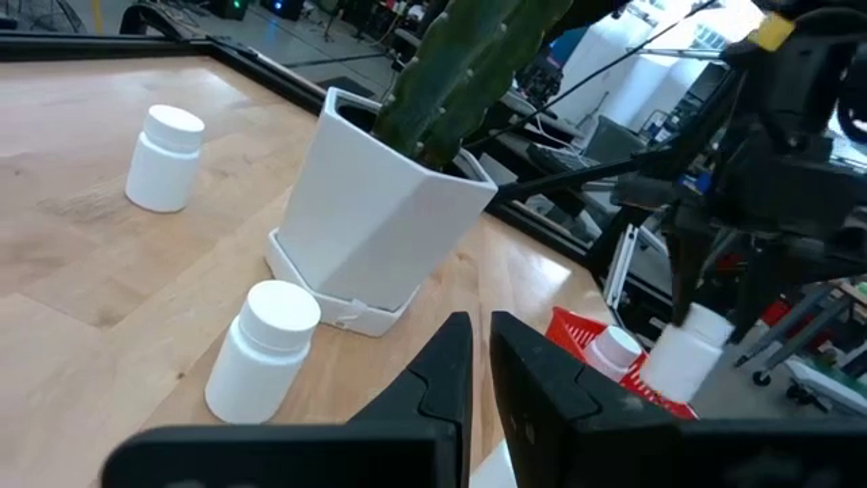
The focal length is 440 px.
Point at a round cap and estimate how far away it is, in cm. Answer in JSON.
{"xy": [278, 317], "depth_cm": 20.3}
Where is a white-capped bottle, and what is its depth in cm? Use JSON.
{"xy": [266, 344], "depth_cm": 20.4}
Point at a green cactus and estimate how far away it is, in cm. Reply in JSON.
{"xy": [465, 29], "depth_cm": 26.6}
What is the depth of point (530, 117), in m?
1.151
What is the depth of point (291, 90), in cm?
69.4
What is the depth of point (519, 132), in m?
1.150
